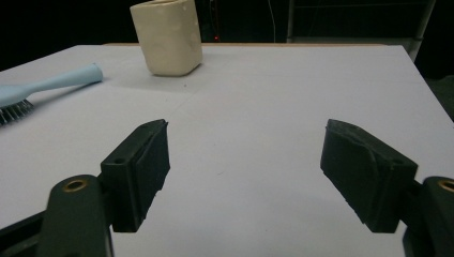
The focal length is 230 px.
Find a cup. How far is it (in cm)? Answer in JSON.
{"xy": [167, 36], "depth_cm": 34.0}
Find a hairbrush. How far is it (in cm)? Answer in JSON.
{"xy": [48, 82], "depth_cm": 34.5}
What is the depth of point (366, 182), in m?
0.074
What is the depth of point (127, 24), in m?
1.638
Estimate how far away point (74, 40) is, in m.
1.378
